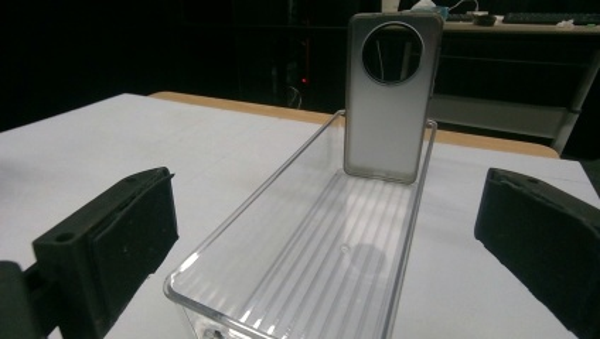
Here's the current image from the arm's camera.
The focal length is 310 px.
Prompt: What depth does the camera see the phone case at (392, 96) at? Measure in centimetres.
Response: 29.5 cm

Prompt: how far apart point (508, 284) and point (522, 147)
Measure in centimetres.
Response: 29.4 cm

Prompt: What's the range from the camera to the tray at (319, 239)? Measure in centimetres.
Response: 26.2 cm

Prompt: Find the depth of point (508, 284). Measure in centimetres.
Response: 21.7 cm

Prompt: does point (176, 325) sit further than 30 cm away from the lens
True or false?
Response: False

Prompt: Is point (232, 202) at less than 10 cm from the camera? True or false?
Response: False

